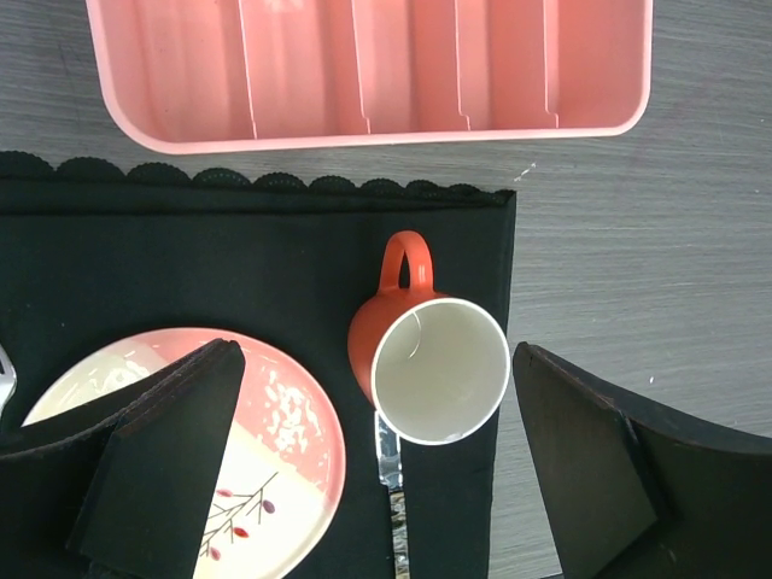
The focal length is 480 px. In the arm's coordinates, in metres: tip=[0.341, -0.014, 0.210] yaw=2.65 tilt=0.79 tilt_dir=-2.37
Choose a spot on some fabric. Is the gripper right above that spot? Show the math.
Fabric: at (105, 270)
Where the gripper would land: (300, 285)
Offset right in the picture ≈ -0.119 m
Offset up in the picture ≈ 0.013 m
Picture right, in the arm's axes = (cos(yaw), sin(yaw)) = (cos(2.65), sin(2.65)) = (-0.882, 0.472)
Picture up, in the arm's axes = (-sin(yaw), cos(yaw)) = (-0.472, -0.882)
Move = offset right · picture right + offset up · picture up = -0.119 · (-0.882, 0.472) + 0.013 · (-0.472, -0.882) = (0.099, -0.068) m
Goal = tip + move = (0.341, -0.014) + (0.099, -0.068) = (0.440, -0.082) m
Distance to move = √(0.099² + (-0.068)²) = 0.120 m
Lined up (within 0.02 m)? 0.120 ≥ 0.02, so no
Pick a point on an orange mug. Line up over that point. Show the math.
Orange mug: at (427, 350)
Where the gripper would land: (300, 285)
Offset right in the picture ≈ 0.086 m
Offset up in the picture ≈ -0.048 m
Picture right, in the arm's axes = (cos(yaw), sin(yaw)) = (cos(2.65), sin(2.65)) = (-0.882, 0.472)
Picture up, in the arm's axes = (-sin(yaw), cos(yaw)) = (-0.472, -0.882)
Move = offset right · picture right + offset up · picture up = 0.086 · (-0.882, 0.472) + (-0.048) · (-0.472, -0.882) = (-0.053, 0.083) m
Goal = tip + move = (0.341, -0.014) + (-0.053, 0.083) = (0.288, 0.069) m
Distance to move = √((-0.053)² + 0.083²) = 0.098 m
Lined up before moving (within 0.02 m)? 0.098 ≥ 0.02, so no
